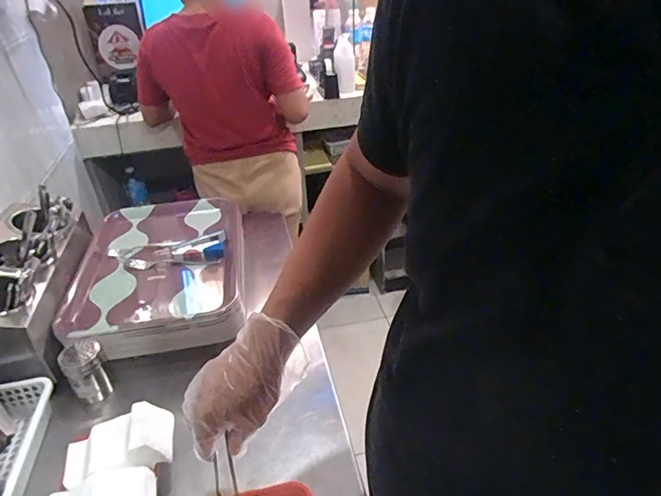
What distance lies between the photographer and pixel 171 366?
0.801m

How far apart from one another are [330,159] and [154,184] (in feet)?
2.361

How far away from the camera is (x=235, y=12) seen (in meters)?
1.245

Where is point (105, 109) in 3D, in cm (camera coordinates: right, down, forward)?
(-79.8, -48.9, 156.8)

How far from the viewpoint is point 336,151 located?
1861mm

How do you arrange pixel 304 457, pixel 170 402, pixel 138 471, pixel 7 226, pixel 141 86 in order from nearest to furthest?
pixel 138 471
pixel 304 457
pixel 170 402
pixel 7 226
pixel 141 86

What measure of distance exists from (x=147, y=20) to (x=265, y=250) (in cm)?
114.3

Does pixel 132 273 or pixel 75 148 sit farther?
pixel 75 148

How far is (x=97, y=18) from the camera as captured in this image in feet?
5.694

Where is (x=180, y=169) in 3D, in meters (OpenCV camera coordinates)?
(-0.643, -0.333, 1.895)

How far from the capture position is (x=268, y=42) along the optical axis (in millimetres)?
1294

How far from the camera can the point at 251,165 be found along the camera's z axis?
1.385 meters

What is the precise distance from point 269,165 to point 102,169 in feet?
1.997

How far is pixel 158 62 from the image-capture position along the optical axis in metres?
1.198

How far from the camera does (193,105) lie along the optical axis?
126.8cm

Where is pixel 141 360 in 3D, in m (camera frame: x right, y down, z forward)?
(-0.337, 0.198, 0.787)

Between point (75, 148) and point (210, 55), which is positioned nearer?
point (210, 55)

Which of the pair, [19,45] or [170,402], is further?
[19,45]

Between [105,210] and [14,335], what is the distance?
3.283 ft

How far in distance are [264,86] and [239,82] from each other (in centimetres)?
7.5

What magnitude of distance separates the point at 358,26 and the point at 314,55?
0.460 metres

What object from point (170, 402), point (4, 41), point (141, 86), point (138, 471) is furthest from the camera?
point (141, 86)

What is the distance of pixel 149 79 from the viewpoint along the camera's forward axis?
138.7 centimetres
